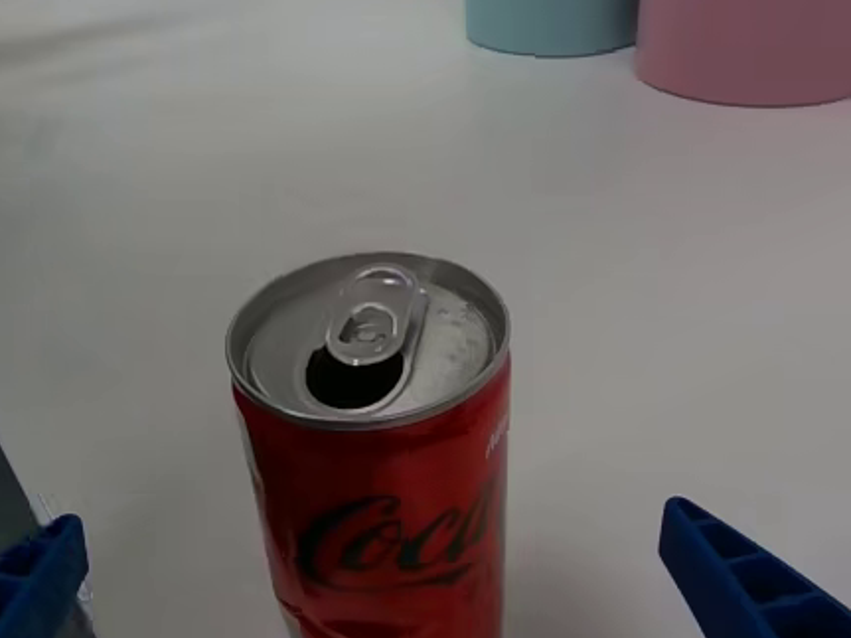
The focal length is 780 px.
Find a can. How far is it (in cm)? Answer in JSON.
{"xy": [378, 502], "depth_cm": 13.2}
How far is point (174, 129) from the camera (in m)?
0.522
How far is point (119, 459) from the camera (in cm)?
26.7
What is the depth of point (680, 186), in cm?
39.9
